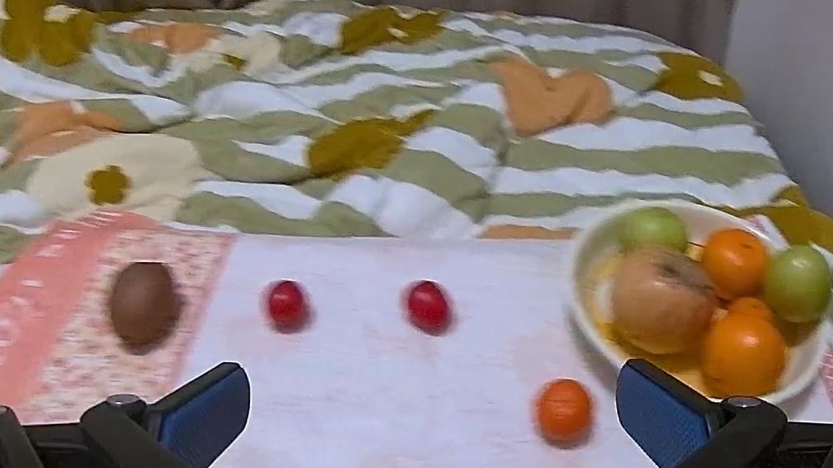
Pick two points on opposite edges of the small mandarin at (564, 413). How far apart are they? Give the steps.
Physical span ~ 3.6 cm
Edge pixels: (532, 413), (594, 413)
Span in pixels = 594 - 532 = 62 px
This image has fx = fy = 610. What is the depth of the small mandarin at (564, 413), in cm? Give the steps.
Distance = focal length * physical span / span in pixels = 610 * 3.6 / 62 = 35.4 cm
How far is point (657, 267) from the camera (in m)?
0.360
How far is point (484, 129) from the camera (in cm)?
89.9
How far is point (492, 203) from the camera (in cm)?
83.4
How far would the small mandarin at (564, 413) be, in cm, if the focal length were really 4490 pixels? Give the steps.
Distance = focal length * physical span / span in pixels = 4490 * 3.6 / 62 = 260.7 cm
